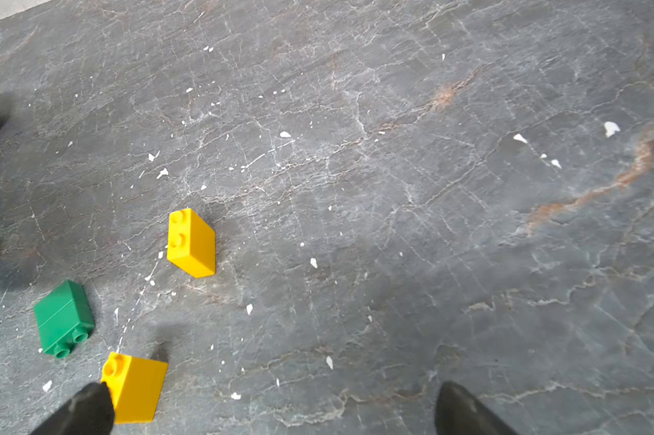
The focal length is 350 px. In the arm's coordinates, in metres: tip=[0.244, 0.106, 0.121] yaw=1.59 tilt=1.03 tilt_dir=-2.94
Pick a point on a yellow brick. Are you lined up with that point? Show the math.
Yellow brick: at (190, 235)
Where the gripper would land if it went straight down: (340, 410)
Error right in the picture ~ -0.082 m
Error up in the picture ~ 0.091 m
Picture right, in the arm's axes = (cos(yaw), sin(yaw)) = (cos(1.59), sin(1.59)) = (-0.019, 1.000)
Picture up, in the arm's axes = (-sin(yaw), cos(yaw)) = (-1.000, -0.019)
Move = error right * picture right + error up * picture up = -0.082 * (-0.019, 1.000) + 0.091 * (-1.000, -0.019) = (-0.089, -0.084) m
Target = tip + move = (0.244, 0.106) + (-0.089, -0.084) = (0.155, 0.022) m
Distance to move = sqrt((-0.089)**2 + (-0.084)**2) = 0.122 m
Lined up (within 0.02 m)? 0.122 >= 0.02, so no
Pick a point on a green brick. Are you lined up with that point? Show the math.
Green brick: at (63, 313)
Where the gripper would land if it went straight down: (340, 410)
Error right in the picture ~ -0.192 m
Error up in the picture ~ 0.058 m
Picture right, in the arm's axes = (cos(yaw), sin(yaw)) = (cos(1.59), sin(1.59)) = (-0.019, 1.000)
Picture up, in the arm's axes = (-sin(yaw), cos(yaw)) = (-1.000, -0.019)
Move = error right * picture right + error up * picture up = -0.192 * (-0.019, 1.000) + 0.058 * (-1.000, -0.019) = (-0.054, -0.193) m
Target = tip + move = (0.244, 0.106) + (-0.054, -0.193) = (0.190, -0.087) m
Distance to move = sqrt((-0.054)**2 + (-0.193)**2) = 0.200 m
Lined up (within 0.02 m)? 0.200 >= 0.02, so no
